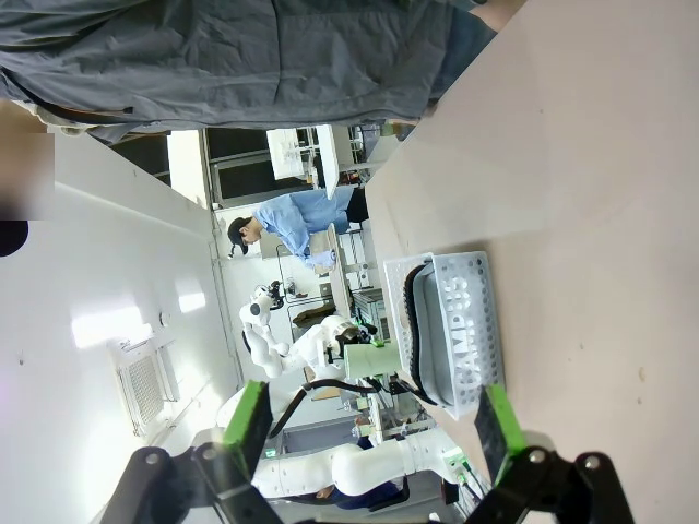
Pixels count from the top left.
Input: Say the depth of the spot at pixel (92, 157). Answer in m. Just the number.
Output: 2.267
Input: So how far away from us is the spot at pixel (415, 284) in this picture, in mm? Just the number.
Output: 506
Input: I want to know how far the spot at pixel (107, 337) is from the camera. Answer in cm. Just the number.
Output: 224.9
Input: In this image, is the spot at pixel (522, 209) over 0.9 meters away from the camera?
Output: no
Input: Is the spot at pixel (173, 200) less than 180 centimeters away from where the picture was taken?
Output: no
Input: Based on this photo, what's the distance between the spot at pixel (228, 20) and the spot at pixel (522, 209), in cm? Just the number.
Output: 36.6
